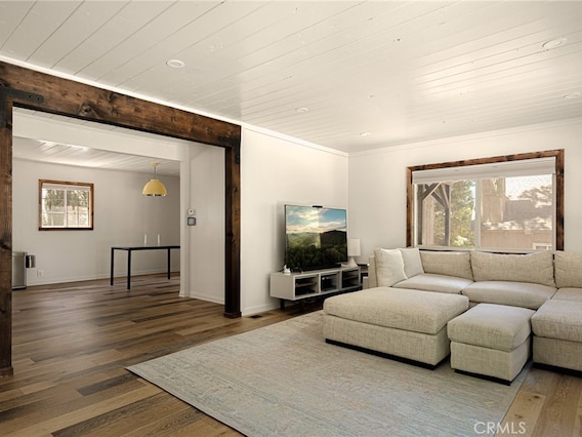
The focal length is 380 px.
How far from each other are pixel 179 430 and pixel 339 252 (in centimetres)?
396

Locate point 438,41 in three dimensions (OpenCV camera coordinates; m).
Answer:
(1.00, -1.21, 2.61)

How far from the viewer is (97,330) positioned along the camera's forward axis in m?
4.10

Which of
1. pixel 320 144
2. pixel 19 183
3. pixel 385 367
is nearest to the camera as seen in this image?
pixel 385 367

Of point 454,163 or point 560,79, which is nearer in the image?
point 560,79

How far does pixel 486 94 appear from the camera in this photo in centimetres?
367

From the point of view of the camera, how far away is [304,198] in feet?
19.0

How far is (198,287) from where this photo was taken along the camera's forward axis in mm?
5961

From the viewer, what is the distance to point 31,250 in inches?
283

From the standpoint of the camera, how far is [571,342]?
285 centimetres

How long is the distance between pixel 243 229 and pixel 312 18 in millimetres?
2959

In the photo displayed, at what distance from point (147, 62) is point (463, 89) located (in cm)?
277

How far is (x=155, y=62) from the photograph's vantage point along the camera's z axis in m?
2.97

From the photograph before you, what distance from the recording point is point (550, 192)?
4.73 meters

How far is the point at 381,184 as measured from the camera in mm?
6152

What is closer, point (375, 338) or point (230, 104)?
point (375, 338)

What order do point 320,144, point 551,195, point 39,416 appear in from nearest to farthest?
point 39,416
point 551,195
point 320,144

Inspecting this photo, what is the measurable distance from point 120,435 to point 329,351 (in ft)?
6.08

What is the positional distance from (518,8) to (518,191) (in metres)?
3.32

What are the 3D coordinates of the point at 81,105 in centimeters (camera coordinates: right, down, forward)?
(-179, -97, 329)

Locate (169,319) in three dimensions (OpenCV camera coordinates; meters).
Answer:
(-1.45, 1.21, 4.59)

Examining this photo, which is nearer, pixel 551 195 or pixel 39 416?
pixel 39 416

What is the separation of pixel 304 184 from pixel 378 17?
139 inches
